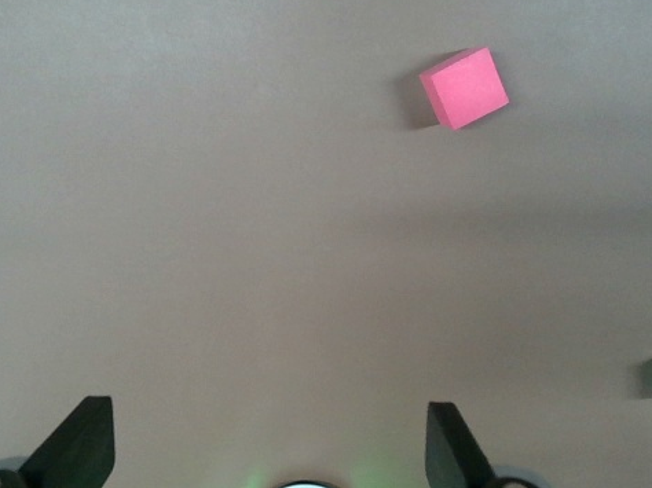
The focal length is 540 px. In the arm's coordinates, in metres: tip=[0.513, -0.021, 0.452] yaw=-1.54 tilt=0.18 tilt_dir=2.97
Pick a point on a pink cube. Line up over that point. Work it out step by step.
Pink cube: pixel (462, 87)
Spot straight below the gripper: (309, 180)
Error right in the picture ≈ 0.151 m
Error up in the picture ≈ 0.099 m
Picture right, in the arm's axes = (cos(yaw), sin(yaw)) = (cos(-1.54), sin(-1.54)) = (0.031, -1.000)
Picture up, in the arm's axes = (-sin(yaw), cos(yaw)) = (1.000, 0.031)
Move = error right × picture right + error up × picture up = 0.151 × (0.031, -1.000) + 0.099 × (1.000, 0.031) = (0.104, -0.148) m
New position = tip + move = (0.513, -0.021) + (0.104, -0.148) = (0.617, -0.169) m
Distance to move = √(0.104² + (-0.148)²) = 0.181 m
Lined up already (within 0.02 m)? 0.181 ≥ 0.02, so no
